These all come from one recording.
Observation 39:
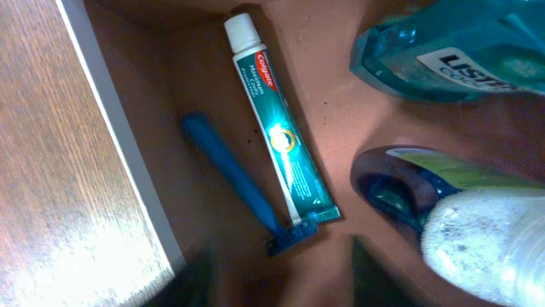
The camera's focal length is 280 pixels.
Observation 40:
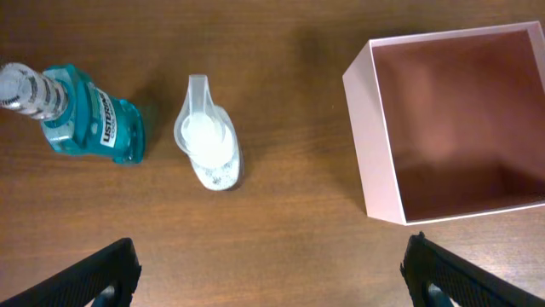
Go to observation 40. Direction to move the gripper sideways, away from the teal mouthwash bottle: right.
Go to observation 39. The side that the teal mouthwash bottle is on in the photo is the right.
